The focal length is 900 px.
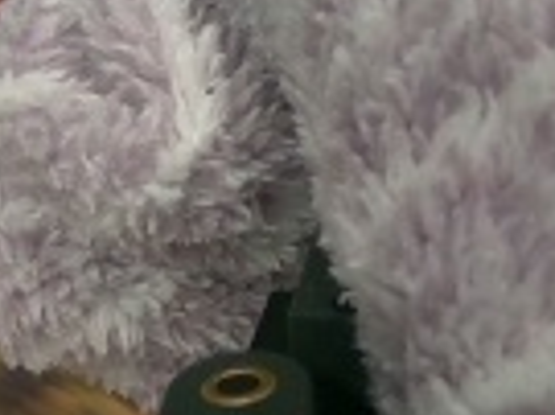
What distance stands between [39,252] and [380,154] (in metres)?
0.04

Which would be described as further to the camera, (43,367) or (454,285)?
(43,367)

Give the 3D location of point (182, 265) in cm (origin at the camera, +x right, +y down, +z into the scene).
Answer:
(-0.8, 0.5, 8.6)

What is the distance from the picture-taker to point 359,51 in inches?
2.57

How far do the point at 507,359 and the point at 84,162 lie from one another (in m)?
0.04

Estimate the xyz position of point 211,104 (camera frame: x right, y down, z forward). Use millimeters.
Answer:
(-5, -8, 75)

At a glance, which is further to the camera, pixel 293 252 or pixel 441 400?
pixel 293 252

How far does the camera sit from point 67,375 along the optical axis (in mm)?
114

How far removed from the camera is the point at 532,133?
0.06 meters

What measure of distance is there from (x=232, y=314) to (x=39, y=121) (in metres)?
0.03

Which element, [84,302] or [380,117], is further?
[84,302]

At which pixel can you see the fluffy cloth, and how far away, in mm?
(548, 137), 59 mm

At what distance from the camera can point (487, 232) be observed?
6.1 centimetres

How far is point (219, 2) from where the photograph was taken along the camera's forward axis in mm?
76

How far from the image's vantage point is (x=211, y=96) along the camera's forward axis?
2.96 inches

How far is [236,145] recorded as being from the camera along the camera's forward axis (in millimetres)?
76

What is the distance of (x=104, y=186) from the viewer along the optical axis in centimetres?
7.8
